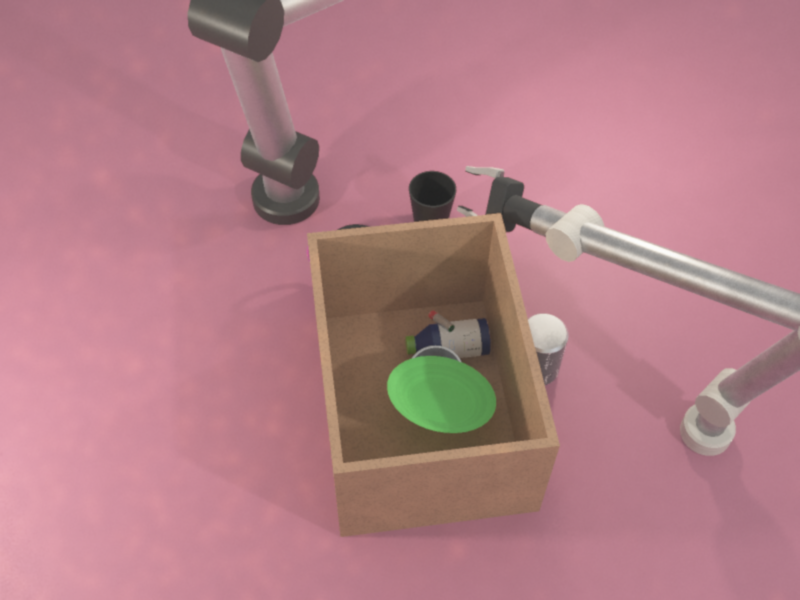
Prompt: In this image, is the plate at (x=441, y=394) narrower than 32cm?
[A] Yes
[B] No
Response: A

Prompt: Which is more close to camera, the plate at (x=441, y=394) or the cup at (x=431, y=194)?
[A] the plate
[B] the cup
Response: A

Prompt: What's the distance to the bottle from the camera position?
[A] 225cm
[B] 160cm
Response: B

